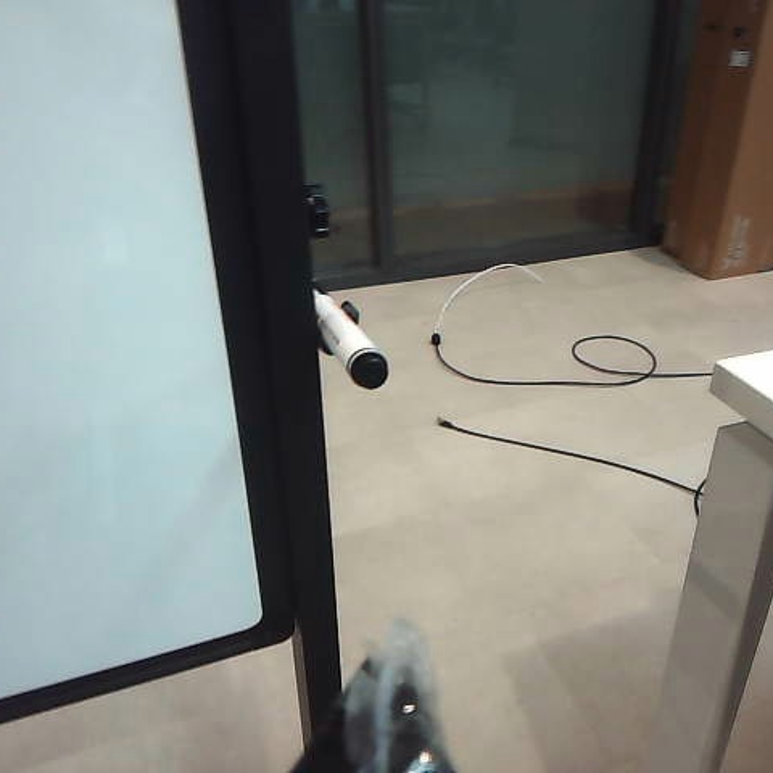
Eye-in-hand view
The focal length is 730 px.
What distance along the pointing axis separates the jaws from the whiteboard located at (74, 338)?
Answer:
Around 18.7 centimeters.
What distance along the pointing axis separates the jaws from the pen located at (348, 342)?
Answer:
Around 19.1 centimeters.
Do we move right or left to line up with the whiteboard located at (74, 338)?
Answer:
Left.
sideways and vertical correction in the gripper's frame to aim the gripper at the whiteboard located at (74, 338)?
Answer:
Left by 14.2 centimeters and down by 5.2 centimeters.
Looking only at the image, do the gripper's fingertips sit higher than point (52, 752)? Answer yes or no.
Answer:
Yes.
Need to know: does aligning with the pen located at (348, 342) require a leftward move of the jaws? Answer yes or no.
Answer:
Yes.
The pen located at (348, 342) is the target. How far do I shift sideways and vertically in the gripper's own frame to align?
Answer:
Left by 3.6 centimeters and down by 5.5 centimeters.
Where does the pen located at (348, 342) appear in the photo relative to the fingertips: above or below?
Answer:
Above.
